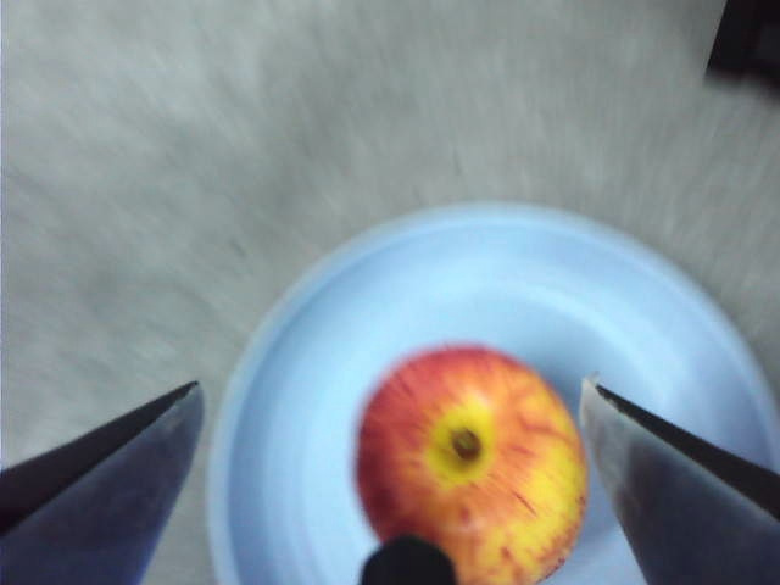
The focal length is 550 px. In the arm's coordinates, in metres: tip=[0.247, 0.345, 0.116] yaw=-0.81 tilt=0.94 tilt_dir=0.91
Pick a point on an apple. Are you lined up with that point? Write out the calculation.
Apple: at (469, 468)
Going straight down, the gripper lands at: (414, 427)
Gap right in the picture ≈ 0.014 m
Gap up in the picture ≈ -0.011 m
Picture right, in the arm's axes = (cos(yaw), sin(yaw)) = (cos(-0.81), sin(-0.81)) = (0.689, -0.724)
Picture up, in the arm's axes = (-sin(yaw), cos(yaw)) = (0.724, 0.689)
Move = gap right × picture right + gap up × picture up = 0.014 × (0.689, -0.724) + (-0.011) × (0.724, 0.689) = (0.002, -0.018) m
New position = tip + move = (0.247, 0.345) + (0.002, -0.018) = (0.249, 0.327) m
Length of the move = √(0.002² + (-0.018)²) = 0.018 m
Lined up (within 0.02 m)? 0.018 < 0.02, so yes
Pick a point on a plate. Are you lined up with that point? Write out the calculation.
Plate: at (367, 317)
Going straight down, the gripper lands at: (414, 427)
Gap right in the picture ≈ -0.033 m
Gap up in the picture ≈ 0.077 m
Picture right, in the arm's axes = (cos(yaw), sin(yaw)) = (cos(-0.81), sin(-0.81)) = (0.689, -0.724)
Picture up, in the arm's axes = (-sin(yaw), cos(yaw)) = (0.724, 0.689)
Move = gap right × picture right + gap up × picture up = -0.033 × (0.689, -0.724) + 0.077 × (0.724, 0.689) = (0.033, 0.077) m
New position = tip + move = (0.247, 0.345) + (0.033, 0.077) = (0.280, 0.422) m
Length of the move = √(0.033² + 0.077²) = 0.084 m
Lined up (within 0.02 m)? 0.084 ≥ 0.02, so no
